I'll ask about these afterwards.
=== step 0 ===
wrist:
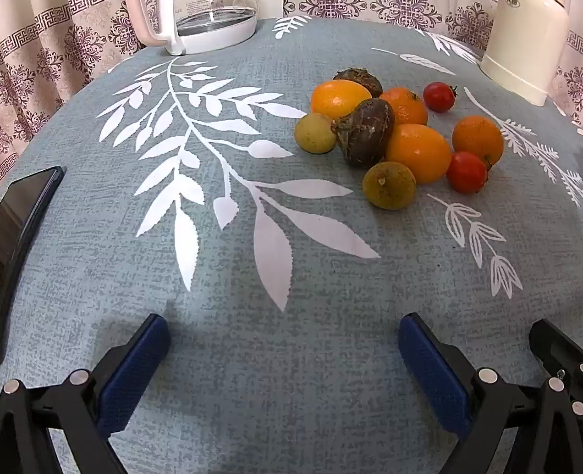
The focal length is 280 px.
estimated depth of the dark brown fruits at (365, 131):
14.5 cm
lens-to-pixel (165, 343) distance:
10.1 cm
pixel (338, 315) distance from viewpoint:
11.3 cm
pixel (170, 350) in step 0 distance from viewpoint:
10.2 cm
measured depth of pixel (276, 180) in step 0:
15.9 cm
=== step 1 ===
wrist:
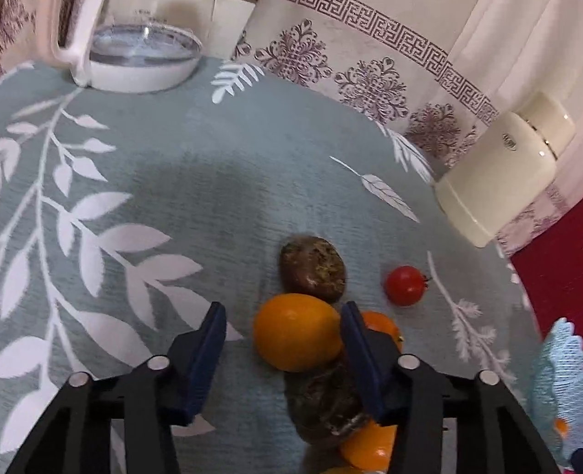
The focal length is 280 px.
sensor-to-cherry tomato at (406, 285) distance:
18.3 cm
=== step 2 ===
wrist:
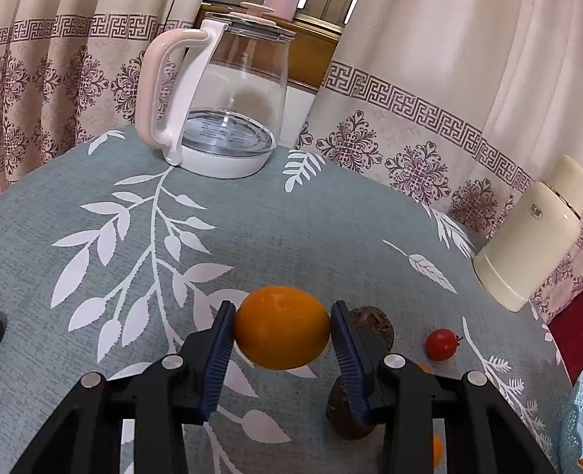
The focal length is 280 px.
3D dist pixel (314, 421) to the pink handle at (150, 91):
29.6 cm
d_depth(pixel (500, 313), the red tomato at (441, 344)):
10.7 cm
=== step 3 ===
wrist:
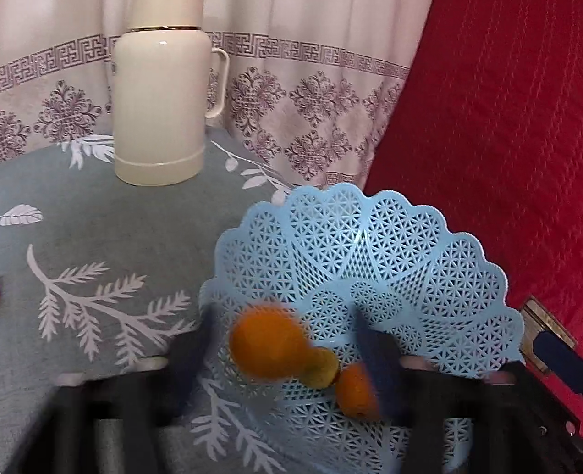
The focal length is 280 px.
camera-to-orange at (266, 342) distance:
10.1 cm
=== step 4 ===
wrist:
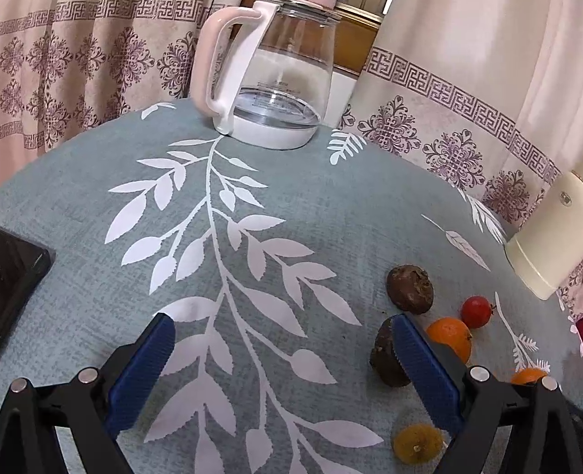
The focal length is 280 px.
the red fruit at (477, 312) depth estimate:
20.1 cm
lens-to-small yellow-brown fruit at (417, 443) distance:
10.6 cm
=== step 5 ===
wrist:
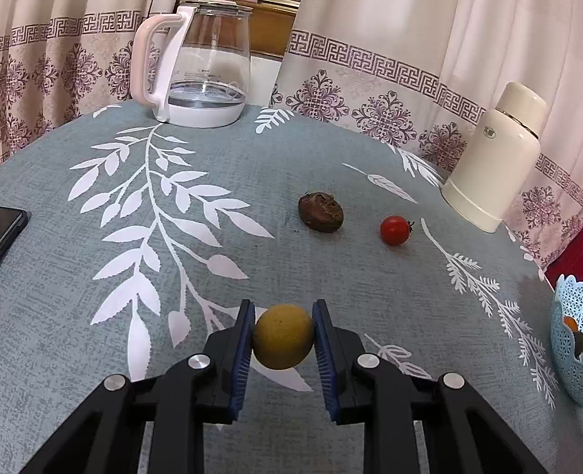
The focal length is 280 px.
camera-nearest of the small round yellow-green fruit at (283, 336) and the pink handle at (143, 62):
the small round yellow-green fruit
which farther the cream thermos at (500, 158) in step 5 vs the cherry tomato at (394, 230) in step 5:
the cream thermos
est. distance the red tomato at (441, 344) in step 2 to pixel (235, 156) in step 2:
28.4 cm
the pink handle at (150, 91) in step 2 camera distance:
21.5 cm
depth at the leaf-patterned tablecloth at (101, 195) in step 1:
13.6 cm
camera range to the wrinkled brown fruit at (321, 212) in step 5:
24.2 cm
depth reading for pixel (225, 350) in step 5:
8.1 cm
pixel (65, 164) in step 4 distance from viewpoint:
18.4 cm
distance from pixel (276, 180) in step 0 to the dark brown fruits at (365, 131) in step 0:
5.8 cm
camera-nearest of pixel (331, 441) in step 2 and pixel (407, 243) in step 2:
pixel (331, 441) in step 2
